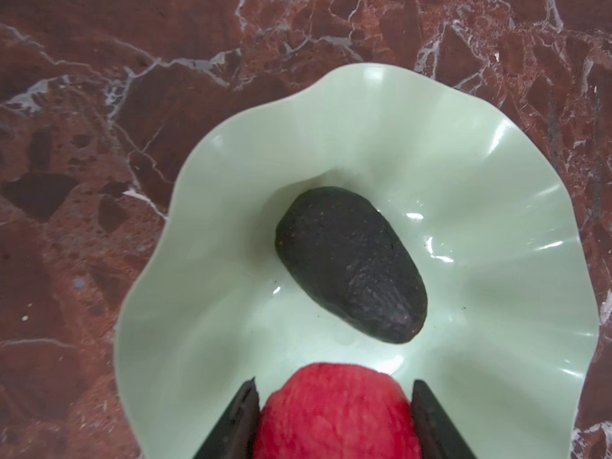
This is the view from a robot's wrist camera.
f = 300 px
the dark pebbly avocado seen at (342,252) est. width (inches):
2
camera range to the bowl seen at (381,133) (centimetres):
15
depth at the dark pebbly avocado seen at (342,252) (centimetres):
14
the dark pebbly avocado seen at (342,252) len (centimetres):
9
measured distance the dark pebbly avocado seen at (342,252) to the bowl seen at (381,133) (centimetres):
6
